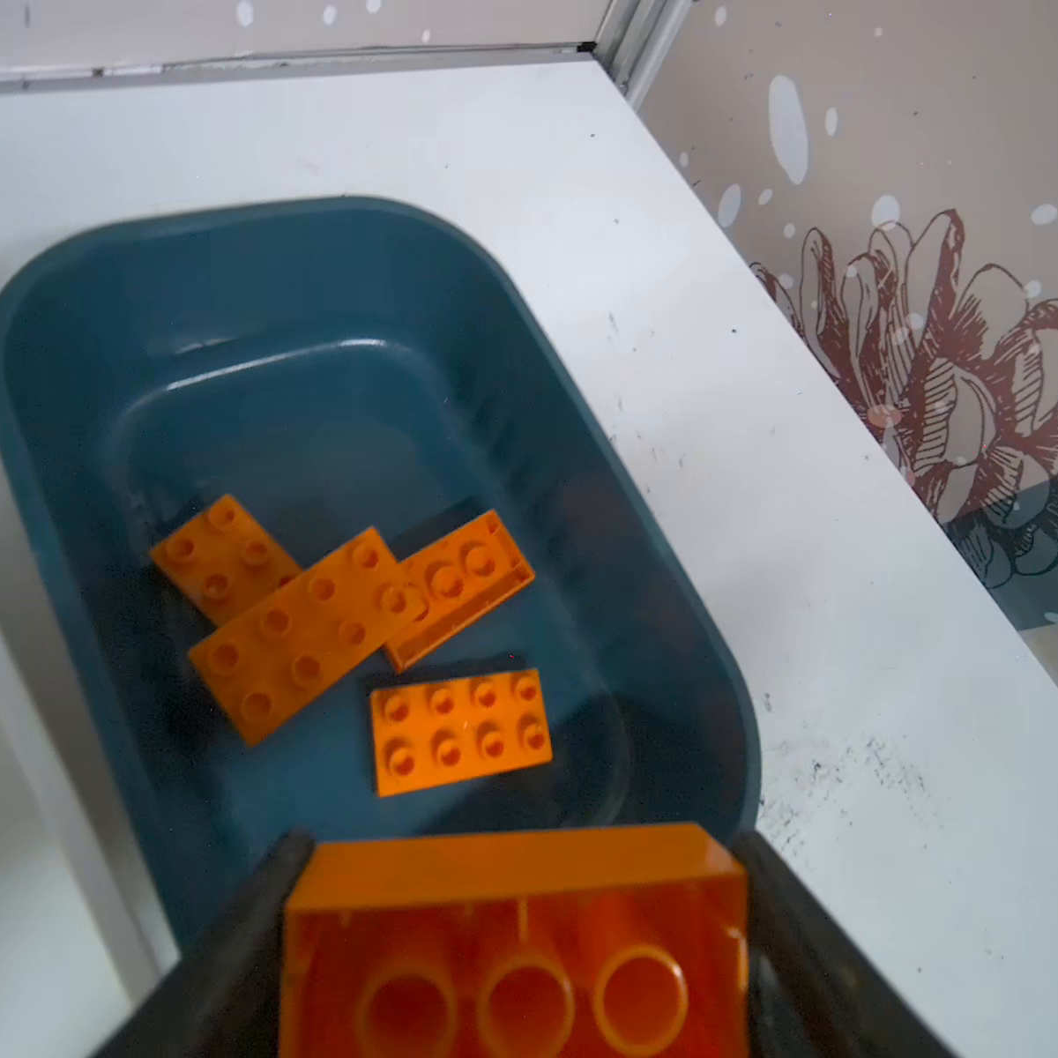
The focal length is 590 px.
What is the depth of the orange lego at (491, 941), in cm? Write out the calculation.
Physical size ≈ 6.1 cm
Edges: (282, 941), (748, 941)
Apparent size = 748 − 282 = 466 px
Depth = focal length × physical size / apparent size = 590 × 6.1 / 466 = 7.7 cm
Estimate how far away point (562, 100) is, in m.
0.401
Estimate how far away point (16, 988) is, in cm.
15.4
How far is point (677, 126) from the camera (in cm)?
48.2
